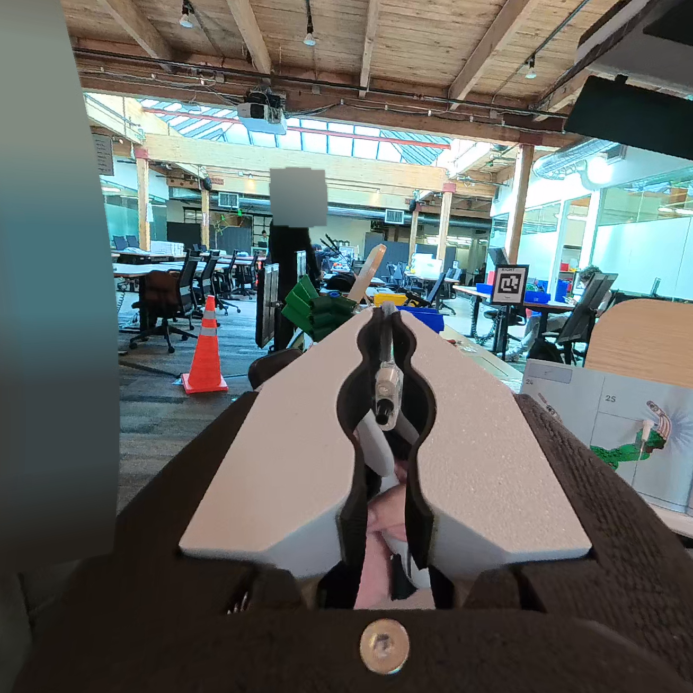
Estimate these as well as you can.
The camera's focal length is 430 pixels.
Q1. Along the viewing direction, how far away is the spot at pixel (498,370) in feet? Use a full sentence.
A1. In this image, the depth of the spot at pixel (498,370) is roughly 5.3 ft.

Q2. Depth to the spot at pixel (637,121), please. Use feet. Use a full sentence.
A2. Measured from the camera, the spot at pixel (637,121) is 1.9 ft away.

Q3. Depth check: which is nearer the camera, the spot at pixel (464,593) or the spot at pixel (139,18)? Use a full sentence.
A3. Out of the spot at pixel (464,593) and the spot at pixel (139,18), closest to the camera is the spot at pixel (464,593).

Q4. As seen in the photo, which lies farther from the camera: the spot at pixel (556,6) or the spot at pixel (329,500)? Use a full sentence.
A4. For the spot at pixel (556,6) versus the spot at pixel (329,500), the deeper object is the spot at pixel (556,6).

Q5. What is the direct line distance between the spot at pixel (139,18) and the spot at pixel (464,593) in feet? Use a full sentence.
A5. A string stretched from the spot at pixel (139,18) to the spot at pixel (464,593) would measure 20.8 ft.

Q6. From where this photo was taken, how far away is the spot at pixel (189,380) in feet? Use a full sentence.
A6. The image puts the spot at pixel (189,380) at a depth of 10.6 ft.

